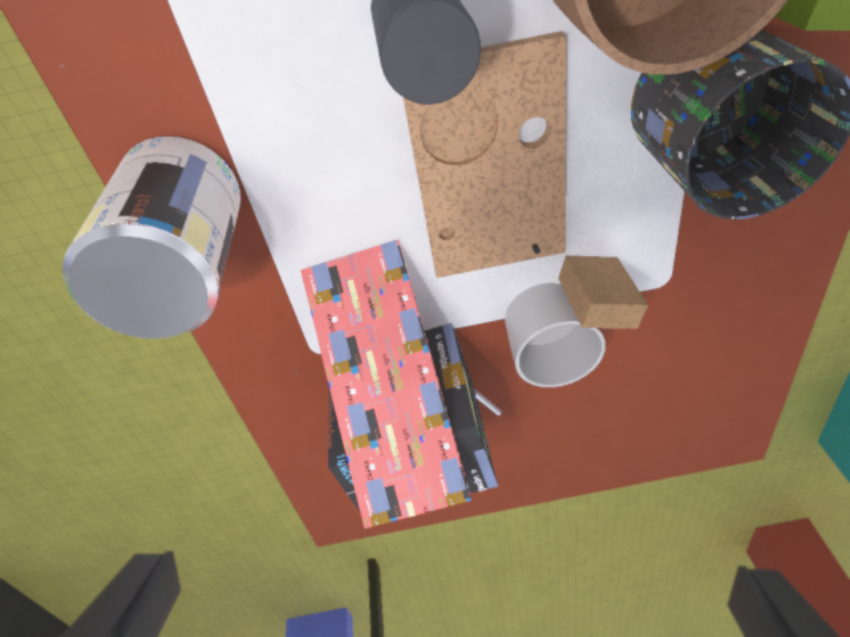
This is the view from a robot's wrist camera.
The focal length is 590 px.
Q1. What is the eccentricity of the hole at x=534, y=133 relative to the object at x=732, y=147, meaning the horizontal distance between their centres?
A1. 0.11 m.

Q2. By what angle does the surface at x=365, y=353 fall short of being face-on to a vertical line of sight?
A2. 50 deg.

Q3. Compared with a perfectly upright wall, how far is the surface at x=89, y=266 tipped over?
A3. 90 deg.

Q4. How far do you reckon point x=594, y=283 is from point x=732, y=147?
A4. 0.13 m.

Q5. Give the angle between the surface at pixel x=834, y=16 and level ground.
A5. 0 deg.

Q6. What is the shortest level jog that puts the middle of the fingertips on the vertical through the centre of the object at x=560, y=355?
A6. 0.24 m.

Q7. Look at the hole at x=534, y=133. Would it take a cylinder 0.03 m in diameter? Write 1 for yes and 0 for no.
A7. 0

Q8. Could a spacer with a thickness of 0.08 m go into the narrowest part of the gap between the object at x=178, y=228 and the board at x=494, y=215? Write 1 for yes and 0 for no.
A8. 1

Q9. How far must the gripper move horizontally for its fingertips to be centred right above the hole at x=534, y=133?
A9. 0.11 m.

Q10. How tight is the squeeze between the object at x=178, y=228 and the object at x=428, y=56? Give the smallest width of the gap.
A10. 0.12 m.

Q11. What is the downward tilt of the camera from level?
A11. 49 deg.

